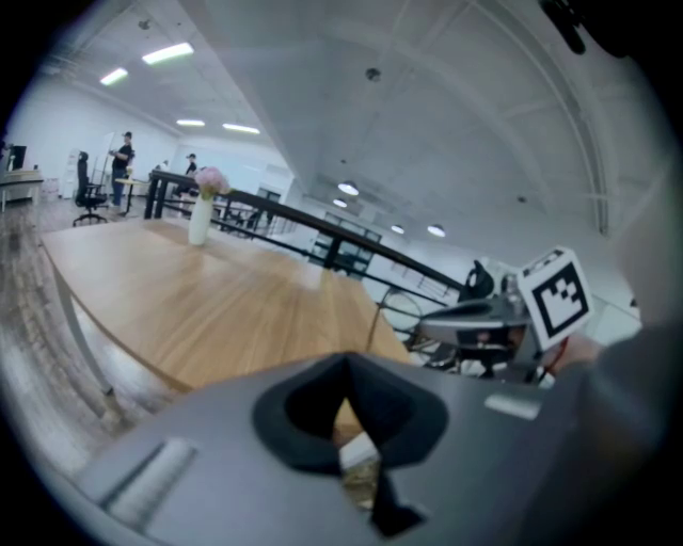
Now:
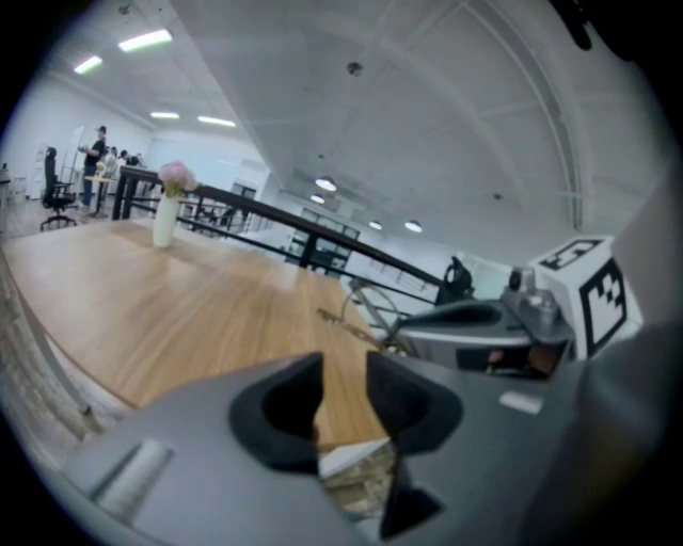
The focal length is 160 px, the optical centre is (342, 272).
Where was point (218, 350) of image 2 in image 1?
[252, 336]
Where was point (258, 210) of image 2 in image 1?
[285, 213]
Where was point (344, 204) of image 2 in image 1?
[366, 208]
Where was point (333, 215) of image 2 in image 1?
[355, 219]
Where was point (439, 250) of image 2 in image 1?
[462, 254]
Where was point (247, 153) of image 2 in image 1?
[271, 158]
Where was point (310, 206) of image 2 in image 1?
[332, 210]
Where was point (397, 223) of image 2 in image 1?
[420, 227]
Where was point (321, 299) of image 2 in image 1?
[345, 299]
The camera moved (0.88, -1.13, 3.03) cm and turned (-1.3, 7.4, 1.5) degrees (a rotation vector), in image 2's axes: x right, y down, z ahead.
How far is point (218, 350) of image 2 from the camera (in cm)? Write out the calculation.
Same point in image 1: (252, 336)
Lens distortion: too large to triangulate
Estimated depth ≈ 20.7 cm
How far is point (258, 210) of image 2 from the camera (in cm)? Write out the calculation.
Same point in image 1: (285, 213)
Lens distortion: too large to triangulate
Estimated depth ≈ 78.8 cm
